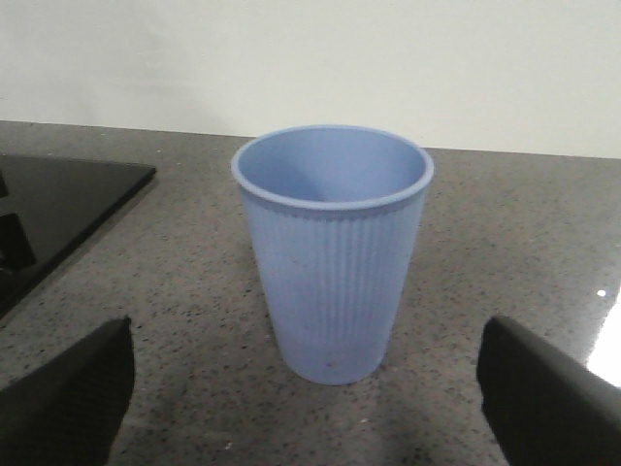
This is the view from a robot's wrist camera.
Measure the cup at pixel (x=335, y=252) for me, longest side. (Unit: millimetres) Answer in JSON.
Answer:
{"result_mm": 115}
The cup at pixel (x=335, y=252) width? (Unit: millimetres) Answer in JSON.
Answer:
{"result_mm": 67}
